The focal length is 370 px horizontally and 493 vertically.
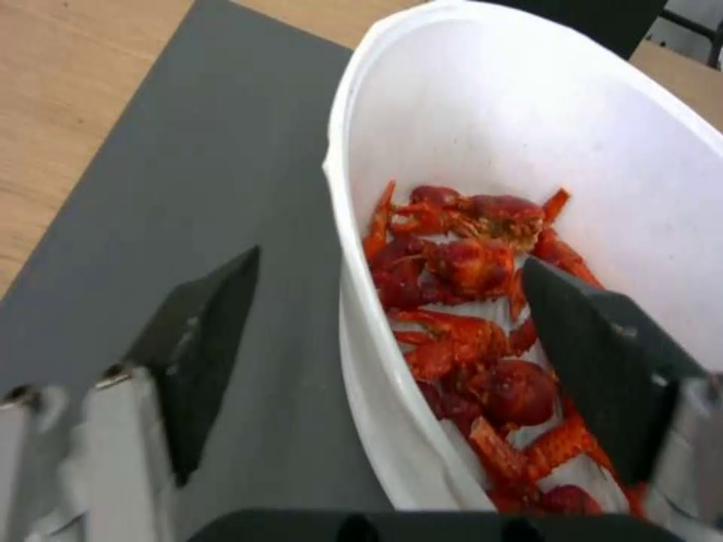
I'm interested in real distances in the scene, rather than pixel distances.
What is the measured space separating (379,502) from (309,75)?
24.6 centimetres

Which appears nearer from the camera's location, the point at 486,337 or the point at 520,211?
the point at 486,337

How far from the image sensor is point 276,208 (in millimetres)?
231

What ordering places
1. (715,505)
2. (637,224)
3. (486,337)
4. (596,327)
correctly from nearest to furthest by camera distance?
1. (715,505)
2. (596,327)
3. (486,337)
4. (637,224)

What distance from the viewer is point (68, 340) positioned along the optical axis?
0.547ft

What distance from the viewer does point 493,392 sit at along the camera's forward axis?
0.166 meters

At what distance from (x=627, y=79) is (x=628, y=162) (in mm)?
37

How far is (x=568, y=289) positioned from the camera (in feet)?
0.341

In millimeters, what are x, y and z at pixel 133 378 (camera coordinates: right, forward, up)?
(-46, 74, -16)

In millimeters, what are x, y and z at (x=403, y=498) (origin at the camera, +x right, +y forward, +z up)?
(18, 146, -68)

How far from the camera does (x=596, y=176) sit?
22.9cm

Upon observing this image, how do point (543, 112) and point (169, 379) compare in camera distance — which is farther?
point (543, 112)

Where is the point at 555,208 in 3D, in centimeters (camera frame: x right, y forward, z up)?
(13.1, 24.2, 3.2)

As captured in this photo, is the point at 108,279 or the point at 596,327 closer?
the point at 596,327

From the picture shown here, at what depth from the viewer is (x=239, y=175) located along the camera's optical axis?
0.236 metres

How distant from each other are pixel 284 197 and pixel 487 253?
12.7 centimetres

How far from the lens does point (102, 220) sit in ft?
0.649

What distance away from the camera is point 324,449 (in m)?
0.175

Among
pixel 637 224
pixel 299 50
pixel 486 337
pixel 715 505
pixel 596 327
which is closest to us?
pixel 715 505

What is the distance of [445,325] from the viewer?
0.188m

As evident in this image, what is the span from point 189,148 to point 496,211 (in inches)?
7.84

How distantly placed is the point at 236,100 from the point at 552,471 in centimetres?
26.6

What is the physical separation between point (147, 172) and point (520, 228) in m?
0.230
